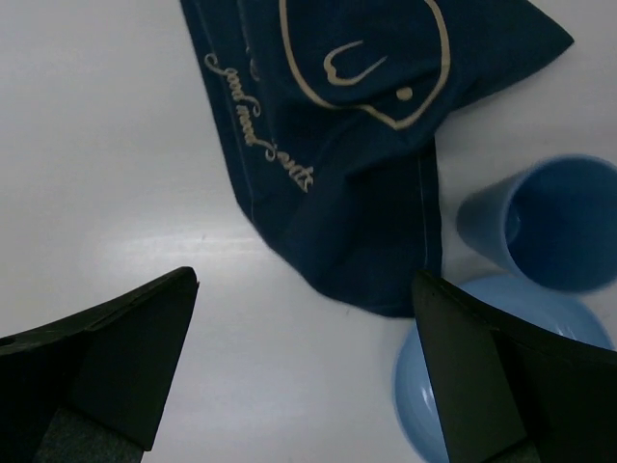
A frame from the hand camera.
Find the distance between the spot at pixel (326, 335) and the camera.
Approximately 365 mm
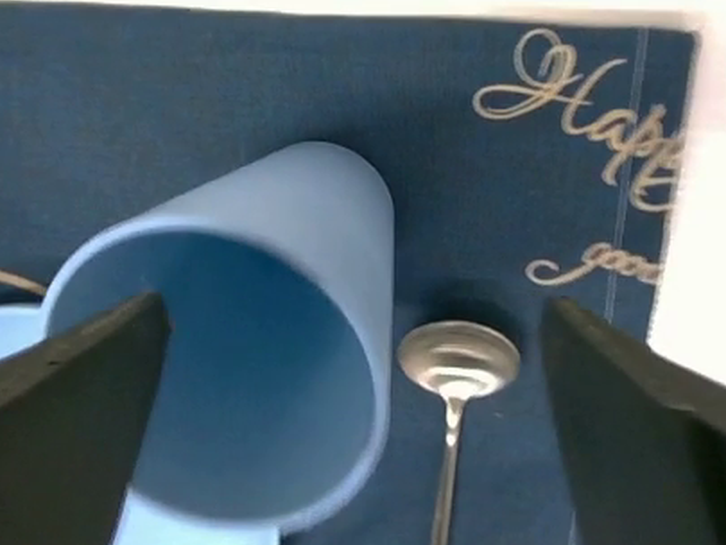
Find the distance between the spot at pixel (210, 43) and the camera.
Approximately 259 mm
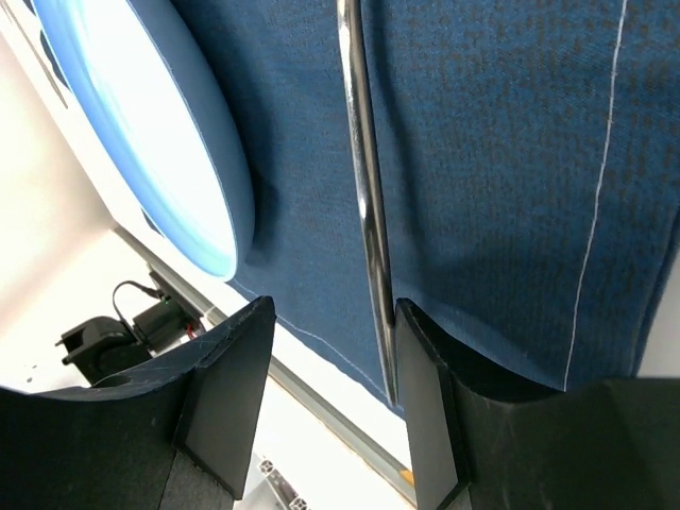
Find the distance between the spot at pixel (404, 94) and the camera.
Approximately 109 mm
